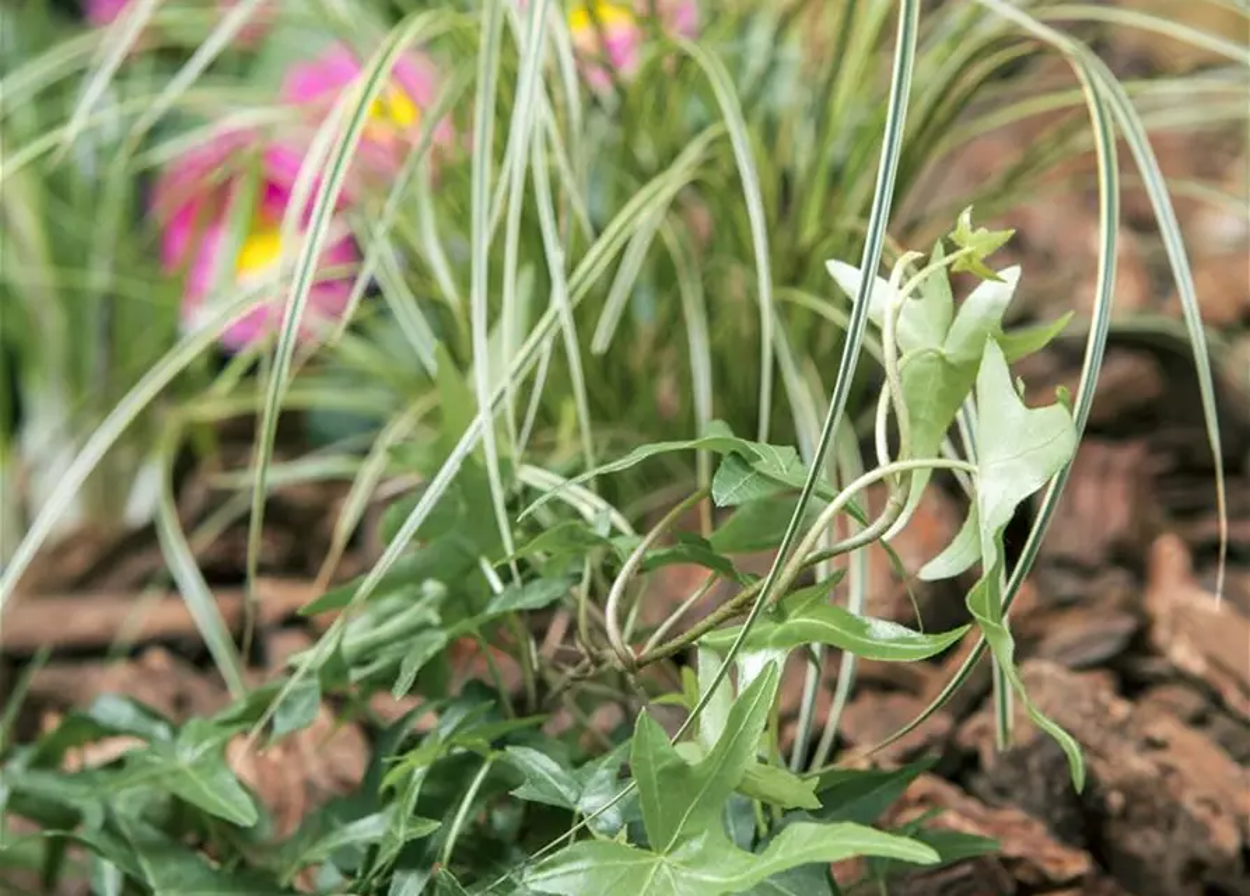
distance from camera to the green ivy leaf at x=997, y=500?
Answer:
From where the picture was taken, the green ivy leaf at x=997, y=500 is about 404 mm away.
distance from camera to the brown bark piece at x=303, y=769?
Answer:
From where the picture was taken, the brown bark piece at x=303, y=769 is about 582 mm away.
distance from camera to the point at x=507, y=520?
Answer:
From where the picture was taken, the point at x=507, y=520 is about 472 mm away.
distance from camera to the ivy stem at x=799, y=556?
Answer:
From where the picture was taken, the ivy stem at x=799, y=556 is about 413 mm away.
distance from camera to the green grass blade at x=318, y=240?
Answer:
From where the picture was taken, the green grass blade at x=318, y=240 is about 475 mm away.
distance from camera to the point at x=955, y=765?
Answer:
From where the picture was taken, the point at x=955, y=765 is about 544 mm away.
